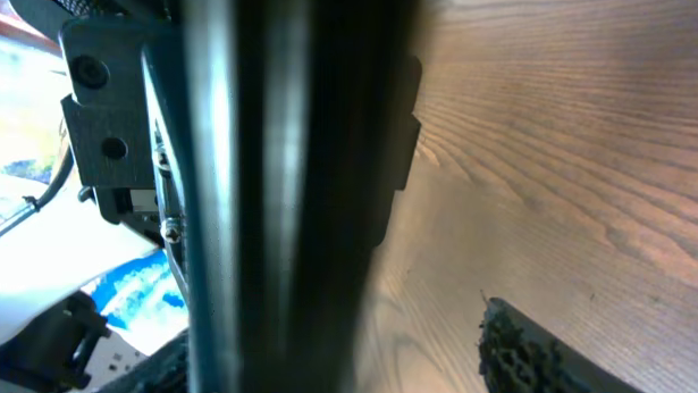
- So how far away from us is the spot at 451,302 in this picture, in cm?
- 38.4 cm
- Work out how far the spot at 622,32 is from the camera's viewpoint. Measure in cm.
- 28.4 cm
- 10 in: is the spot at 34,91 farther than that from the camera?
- Yes
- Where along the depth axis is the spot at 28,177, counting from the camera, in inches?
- 32.7 in
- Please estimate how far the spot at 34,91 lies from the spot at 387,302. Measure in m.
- 0.885 m
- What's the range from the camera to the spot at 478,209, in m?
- 0.386 m
